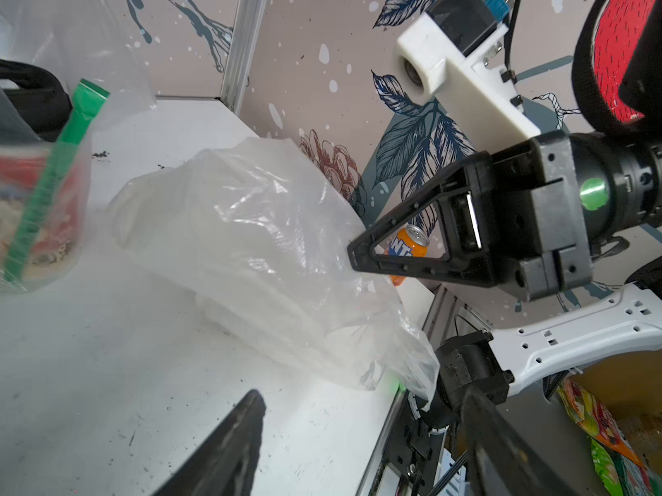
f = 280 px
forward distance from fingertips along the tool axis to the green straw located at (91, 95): 0.147 meters
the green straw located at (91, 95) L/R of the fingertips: left
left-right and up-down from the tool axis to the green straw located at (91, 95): left by 0.182 meters, up by 0.086 meters
